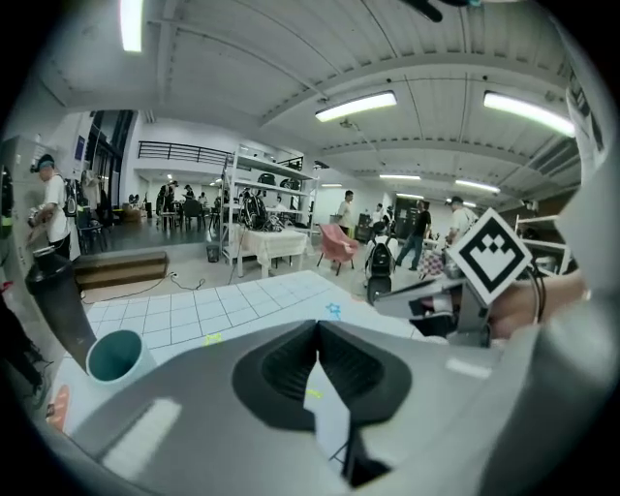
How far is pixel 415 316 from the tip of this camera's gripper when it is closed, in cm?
11.9

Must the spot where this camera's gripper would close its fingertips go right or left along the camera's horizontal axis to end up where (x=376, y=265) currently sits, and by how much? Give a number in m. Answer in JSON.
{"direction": "right", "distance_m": 0.755}

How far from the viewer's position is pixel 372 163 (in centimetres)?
390.1

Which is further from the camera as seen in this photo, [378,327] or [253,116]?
[253,116]

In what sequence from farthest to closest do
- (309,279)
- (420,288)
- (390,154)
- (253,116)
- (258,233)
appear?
(390,154), (253,116), (258,233), (309,279), (420,288)

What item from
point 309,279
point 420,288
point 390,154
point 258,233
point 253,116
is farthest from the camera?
point 390,154

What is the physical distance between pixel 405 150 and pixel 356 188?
2608 millimetres

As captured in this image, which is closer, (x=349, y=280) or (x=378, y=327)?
(x=378, y=327)

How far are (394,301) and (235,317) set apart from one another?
1.119 feet

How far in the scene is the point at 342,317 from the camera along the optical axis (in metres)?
0.371

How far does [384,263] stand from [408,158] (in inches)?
127.27

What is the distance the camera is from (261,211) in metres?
1.636

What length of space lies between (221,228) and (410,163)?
4843 millimetres

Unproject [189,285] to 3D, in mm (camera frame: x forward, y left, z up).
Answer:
(1529, 1607, -478)

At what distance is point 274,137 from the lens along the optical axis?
2.708 metres

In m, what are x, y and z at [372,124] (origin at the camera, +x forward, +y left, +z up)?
(2.115, -1.080, 2.290)

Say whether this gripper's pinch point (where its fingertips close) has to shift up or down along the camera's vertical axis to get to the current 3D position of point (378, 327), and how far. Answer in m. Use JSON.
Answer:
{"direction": "down", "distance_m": 0.156}

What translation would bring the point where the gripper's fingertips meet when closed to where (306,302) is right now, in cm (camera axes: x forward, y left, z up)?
(30.9, 2.9, -10.8)

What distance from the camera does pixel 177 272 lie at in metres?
1.701

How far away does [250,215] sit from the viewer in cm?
154.8

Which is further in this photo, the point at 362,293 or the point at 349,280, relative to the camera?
the point at 349,280

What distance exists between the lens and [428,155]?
2536 millimetres

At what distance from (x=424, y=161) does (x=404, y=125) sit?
159.7 centimetres

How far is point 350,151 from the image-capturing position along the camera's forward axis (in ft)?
10.335

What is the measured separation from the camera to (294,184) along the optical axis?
285.2 centimetres

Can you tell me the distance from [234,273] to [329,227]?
1938 millimetres

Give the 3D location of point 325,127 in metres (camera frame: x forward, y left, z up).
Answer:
(2.495, -0.248, 2.485)
